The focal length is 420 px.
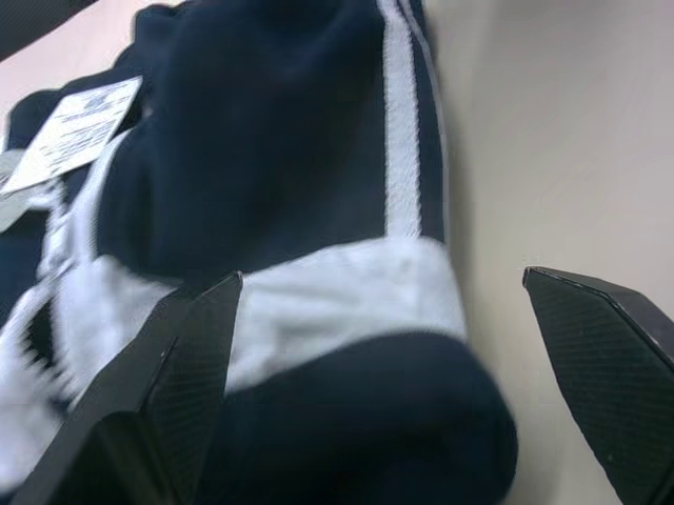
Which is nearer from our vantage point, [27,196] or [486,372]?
[486,372]

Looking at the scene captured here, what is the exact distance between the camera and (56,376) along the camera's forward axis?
0.13m

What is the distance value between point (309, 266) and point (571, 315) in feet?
0.23

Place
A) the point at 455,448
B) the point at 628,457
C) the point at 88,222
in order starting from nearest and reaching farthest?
the point at 628,457
the point at 455,448
the point at 88,222

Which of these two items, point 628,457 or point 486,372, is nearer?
point 628,457

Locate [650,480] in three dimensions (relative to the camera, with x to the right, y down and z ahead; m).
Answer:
(0.048, 0.035, 0.063)

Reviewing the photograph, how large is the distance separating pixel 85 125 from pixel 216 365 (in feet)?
0.62

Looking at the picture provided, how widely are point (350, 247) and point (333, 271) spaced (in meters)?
0.01

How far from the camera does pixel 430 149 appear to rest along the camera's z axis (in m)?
0.14

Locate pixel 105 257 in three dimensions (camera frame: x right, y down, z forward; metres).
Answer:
(-0.077, 0.001, 0.138)

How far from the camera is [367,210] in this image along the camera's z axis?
5.40 inches

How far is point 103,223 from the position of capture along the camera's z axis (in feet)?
0.47

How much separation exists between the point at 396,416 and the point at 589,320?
0.156 ft

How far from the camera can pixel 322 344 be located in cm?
11.0

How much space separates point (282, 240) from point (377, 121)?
0.06m

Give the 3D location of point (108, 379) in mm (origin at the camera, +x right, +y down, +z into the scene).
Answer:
(-34, 19, 61)

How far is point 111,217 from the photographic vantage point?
14.6 centimetres

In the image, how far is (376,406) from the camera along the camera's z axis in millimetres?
101

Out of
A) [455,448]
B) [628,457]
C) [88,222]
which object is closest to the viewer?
[628,457]

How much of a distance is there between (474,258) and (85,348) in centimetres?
12.8

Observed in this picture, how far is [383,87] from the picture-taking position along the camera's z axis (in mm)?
156

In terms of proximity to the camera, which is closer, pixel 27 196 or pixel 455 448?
pixel 455 448

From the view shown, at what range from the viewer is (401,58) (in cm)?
16.0
